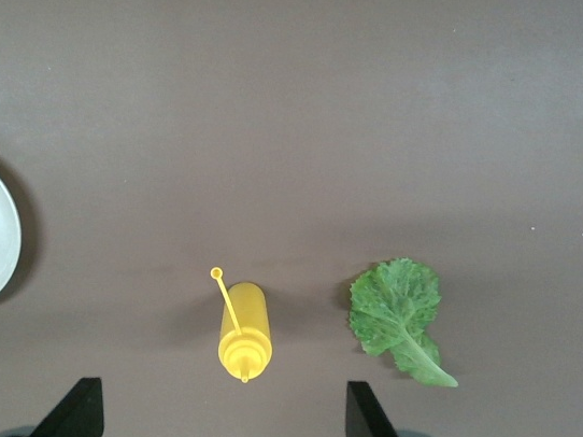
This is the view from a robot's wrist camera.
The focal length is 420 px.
Hooking the lettuce and towing it rightward across the picture would take it which way, toward the centre or away from the centre?
[a] away from the centre
[b] toward the centre

a

Someone meant to say 'the right one' of the lettuce and the yellow squeeze bottle at column 244, row 336, as the camera sees them, but said 'the left one' by mistake. Which did they intend, the yellow squeeze bottle at column 244, row 336 or the lettuce?
[a] the yellow squeeze bottle
[b] the lettuce

b

